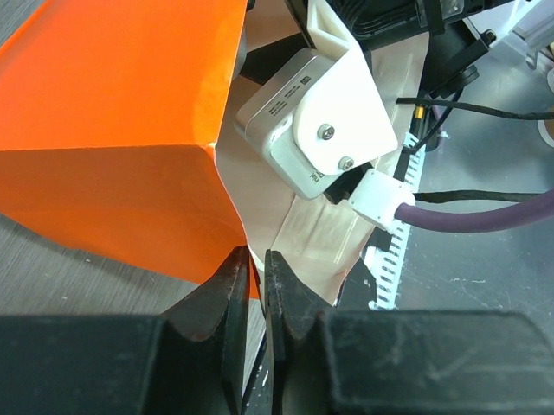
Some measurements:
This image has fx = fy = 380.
Pixel [428, 25] lies at roughly 6.6 inches from the camera.
The actual distance between pixel [191, 105] and pixel [529, 130] is close to 26.2 inches.
Of pixel [191, 105] and pixel [355, 184], the one in front from the camera's view is pixel [191, 105].
Pixel [191, 328] lies at roughly 2.8 inches from the camera.
